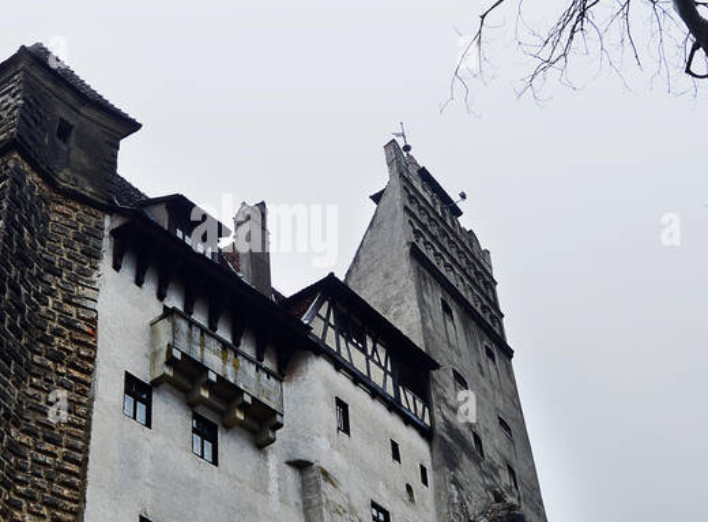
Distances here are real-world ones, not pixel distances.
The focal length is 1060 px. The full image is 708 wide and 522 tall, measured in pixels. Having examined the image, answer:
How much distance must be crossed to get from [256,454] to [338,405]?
13.5 feet

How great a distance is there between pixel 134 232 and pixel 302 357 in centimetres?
625

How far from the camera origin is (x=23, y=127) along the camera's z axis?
75.5ft

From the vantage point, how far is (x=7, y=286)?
66.3 ft

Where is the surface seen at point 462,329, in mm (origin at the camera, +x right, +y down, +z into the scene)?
(3963, 2545, 39704)

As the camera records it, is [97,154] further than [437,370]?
No

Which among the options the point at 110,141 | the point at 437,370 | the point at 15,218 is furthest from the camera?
the point at 437,370

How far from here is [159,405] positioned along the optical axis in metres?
22.3

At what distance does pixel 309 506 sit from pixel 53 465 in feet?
26.1

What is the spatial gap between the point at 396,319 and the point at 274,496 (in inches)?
533

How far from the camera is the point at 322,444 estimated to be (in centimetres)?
2616

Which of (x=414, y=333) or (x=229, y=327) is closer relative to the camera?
(x=229, y=327)

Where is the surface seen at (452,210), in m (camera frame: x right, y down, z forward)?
(4.13, -2.11, 45.61)

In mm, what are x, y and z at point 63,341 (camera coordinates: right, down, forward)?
(-5826, 1613, 20804)

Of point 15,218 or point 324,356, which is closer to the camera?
point 15,218

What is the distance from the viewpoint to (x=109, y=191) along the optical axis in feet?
79.9

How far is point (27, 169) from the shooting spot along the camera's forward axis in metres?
22.6

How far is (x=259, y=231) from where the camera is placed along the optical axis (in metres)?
33.5

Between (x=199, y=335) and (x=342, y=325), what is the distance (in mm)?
7402

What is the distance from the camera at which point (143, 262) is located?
2378 centimetres

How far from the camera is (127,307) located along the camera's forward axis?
74.8ft

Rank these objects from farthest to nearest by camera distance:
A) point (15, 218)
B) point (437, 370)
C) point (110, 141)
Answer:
point (437, 370) → point (110, 141) → point (15, 218)

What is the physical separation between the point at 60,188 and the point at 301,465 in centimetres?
874
